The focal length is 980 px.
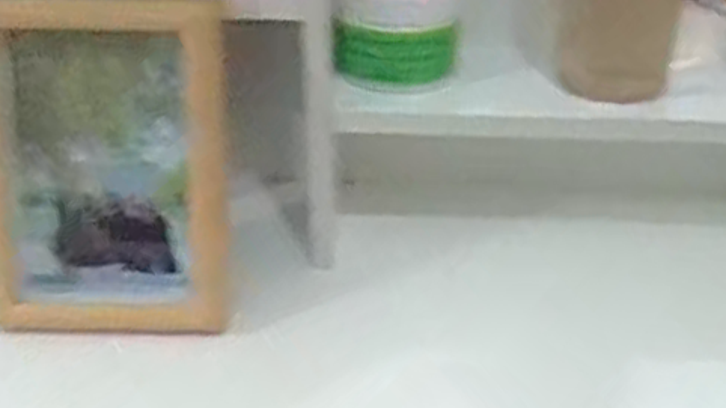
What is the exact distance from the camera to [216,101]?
51.1 centimetres

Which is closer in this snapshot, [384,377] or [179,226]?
[179,226]

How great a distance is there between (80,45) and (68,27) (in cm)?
1.3

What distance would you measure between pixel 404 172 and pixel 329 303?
114 millimetres

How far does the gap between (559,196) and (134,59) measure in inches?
11.24

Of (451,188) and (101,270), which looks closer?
(101,270)

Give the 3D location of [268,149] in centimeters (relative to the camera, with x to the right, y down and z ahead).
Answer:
(-6.4, -3.7, 67.2)

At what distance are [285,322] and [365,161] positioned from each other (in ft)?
0.450

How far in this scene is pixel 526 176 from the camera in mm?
629

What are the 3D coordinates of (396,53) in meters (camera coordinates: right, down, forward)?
(0.019, -0.083, 0.539)

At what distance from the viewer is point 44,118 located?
1.687ft

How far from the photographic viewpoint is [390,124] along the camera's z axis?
0.536 m

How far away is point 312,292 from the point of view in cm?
58.8

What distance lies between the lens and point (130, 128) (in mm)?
518

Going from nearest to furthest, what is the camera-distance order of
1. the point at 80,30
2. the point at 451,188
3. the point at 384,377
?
the point at 80,30 → the point at 384,377 → the point at 451,188

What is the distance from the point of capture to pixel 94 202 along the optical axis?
1.729 feet

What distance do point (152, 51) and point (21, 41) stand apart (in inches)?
2.53

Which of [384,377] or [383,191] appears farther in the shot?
[383,191]

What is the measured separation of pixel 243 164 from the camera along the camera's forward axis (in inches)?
26.85

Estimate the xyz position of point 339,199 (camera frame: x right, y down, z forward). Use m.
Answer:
(-0.016, -0.003, 0.687)

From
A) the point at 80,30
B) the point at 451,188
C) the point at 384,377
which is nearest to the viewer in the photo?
the point at 80,30

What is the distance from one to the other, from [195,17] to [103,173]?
10.2 centimetres

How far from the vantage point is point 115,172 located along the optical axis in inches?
20.65
